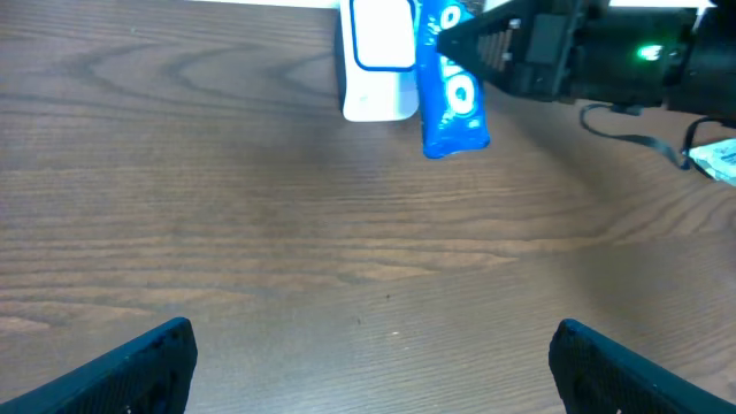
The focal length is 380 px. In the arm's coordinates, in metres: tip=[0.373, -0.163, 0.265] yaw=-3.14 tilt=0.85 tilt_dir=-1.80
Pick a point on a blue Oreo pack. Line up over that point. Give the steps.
Blue Oreo pack: at (451, 90)
Going straight down, the gripper lands at: (292, 347)
Gap right in the image ≈ 0.095 m
Gap up in the image ≈ 0.188 m
Image right, in the arm's axes = (cos(yaw), sin(yaw)) = (cos(-3.14), sin(-3.14)) = (-1.000, -0.002)
Image up, in the arm's axes = (-sin(yaw), cos(yaw)) = (0.002, -1.000)
Move = gap right × image right + gap up × image up = 0.095 × (-1.000, -0.002) + 0.188 × (0.002, -1.000) = (-0.095, -0.188) m
New position = tip + move = (0.373, -0.163) + (-0.095, -0.188) = (0.278, -0.351) m
Distance to move = √((-0.095)² + (-0.188)²) = 0.211 m
Lined up before the move (within 0.02 m)? 0.211 ≥ 0.02, so no
